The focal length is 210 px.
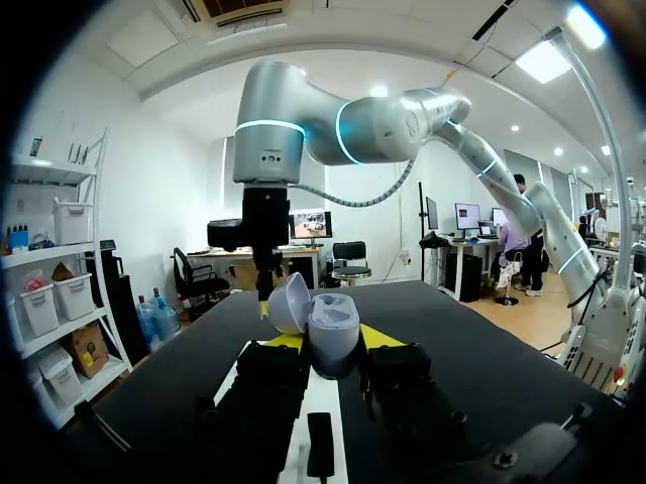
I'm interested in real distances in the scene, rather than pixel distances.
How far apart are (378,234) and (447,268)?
1058 mm

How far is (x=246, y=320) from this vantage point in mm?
456

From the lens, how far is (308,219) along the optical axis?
2.568 metres

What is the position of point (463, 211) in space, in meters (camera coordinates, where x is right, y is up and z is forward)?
(1.755, 0.469, 2.445)

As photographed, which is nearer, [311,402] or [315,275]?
[311,402]

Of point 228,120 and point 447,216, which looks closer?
point 228,120

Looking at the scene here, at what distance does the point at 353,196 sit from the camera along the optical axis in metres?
2.847

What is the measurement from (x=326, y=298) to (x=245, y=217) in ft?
0.611

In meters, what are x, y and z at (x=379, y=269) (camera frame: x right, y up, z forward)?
(0.642, -0.330, 2.917)

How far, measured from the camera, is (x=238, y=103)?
6.332ft

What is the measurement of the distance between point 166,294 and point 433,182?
381.5cm

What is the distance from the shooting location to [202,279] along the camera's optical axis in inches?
86.27

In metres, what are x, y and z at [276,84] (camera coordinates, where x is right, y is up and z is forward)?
(-0.071, 0.203, 0.202)

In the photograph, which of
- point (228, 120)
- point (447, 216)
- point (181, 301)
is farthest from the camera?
point (447, 216)

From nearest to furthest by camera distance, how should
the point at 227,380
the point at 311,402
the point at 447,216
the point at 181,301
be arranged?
the point at 311,402
the point at 227,380
the point at 181,301
the point at 447,216

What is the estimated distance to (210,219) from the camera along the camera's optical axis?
2821 millimetres

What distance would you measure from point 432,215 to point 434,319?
6.835 ft

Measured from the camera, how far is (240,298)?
619 millimetres

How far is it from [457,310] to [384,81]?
7.769ft

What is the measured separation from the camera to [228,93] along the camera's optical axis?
1.689m

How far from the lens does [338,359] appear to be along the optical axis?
92 mm

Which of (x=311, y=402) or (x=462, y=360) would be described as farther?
(x=462, y=360)

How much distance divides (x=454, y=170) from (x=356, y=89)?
1.945 meters
